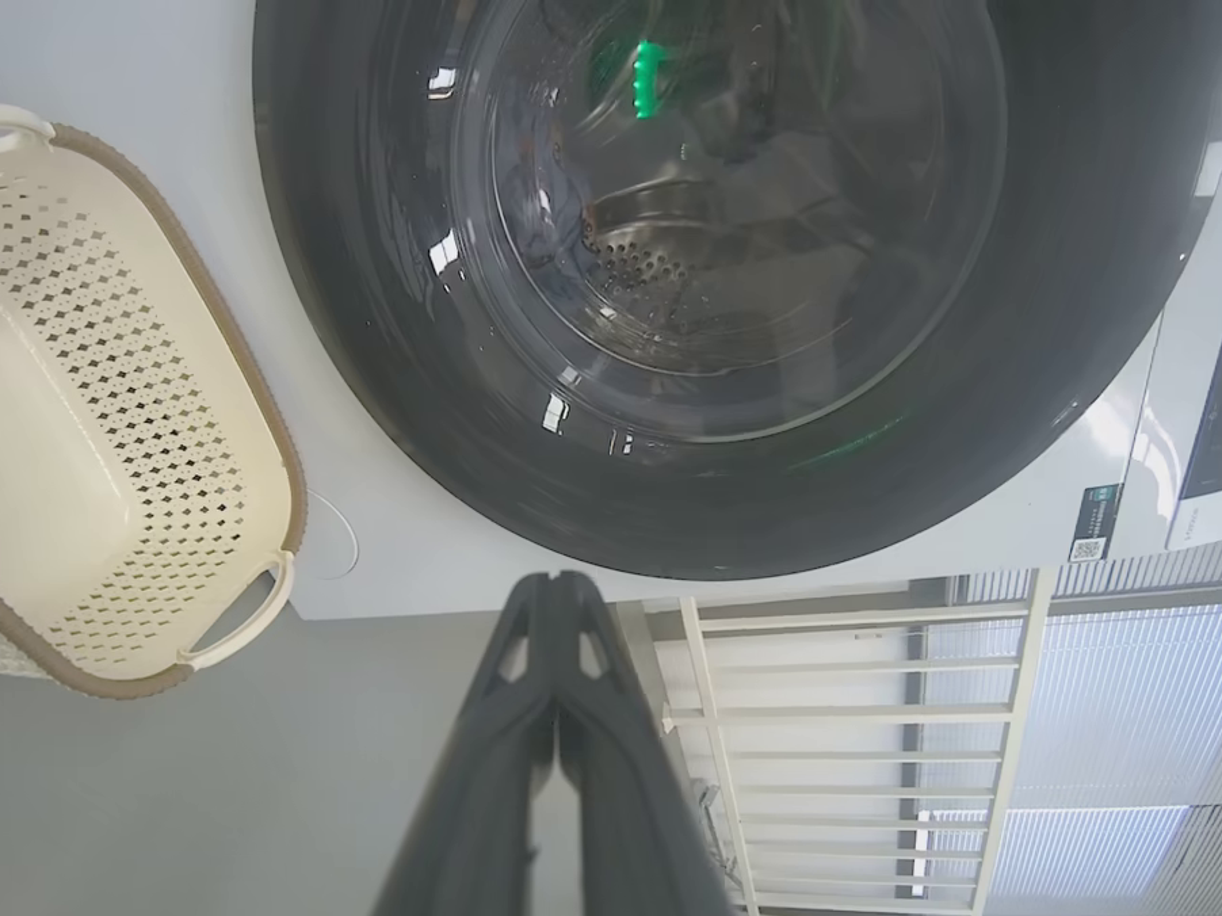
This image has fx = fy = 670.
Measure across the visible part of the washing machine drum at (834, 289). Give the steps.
Real span ≈ 45.0 cm
Endpoints: (300, 289), (1169, 289)
Span in the image = 1169 − 300 = 869 px
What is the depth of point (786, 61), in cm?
35.4
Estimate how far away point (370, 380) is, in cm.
41.5
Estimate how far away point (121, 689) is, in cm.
33.4
